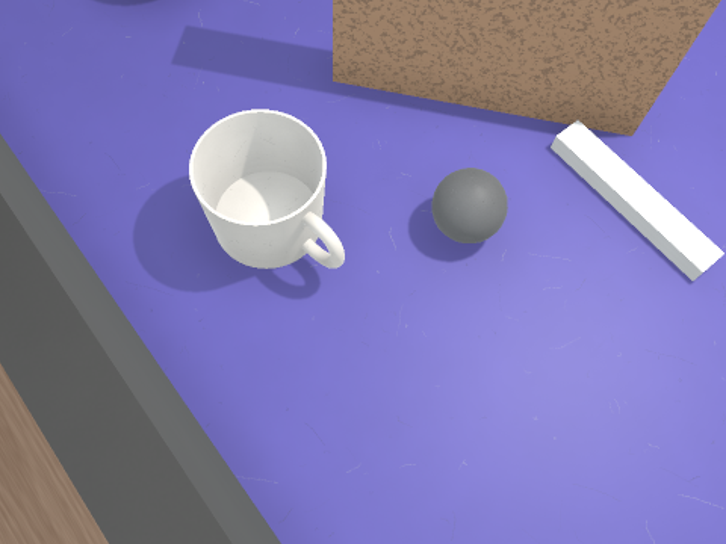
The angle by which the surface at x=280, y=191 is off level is 0°.
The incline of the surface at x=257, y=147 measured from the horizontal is 87°.
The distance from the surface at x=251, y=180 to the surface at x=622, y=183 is 29 cm.
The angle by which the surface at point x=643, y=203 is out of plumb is 89°.
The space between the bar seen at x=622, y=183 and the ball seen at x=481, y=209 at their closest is 8 cm.
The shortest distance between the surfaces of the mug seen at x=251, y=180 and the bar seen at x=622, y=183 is 20 cm.
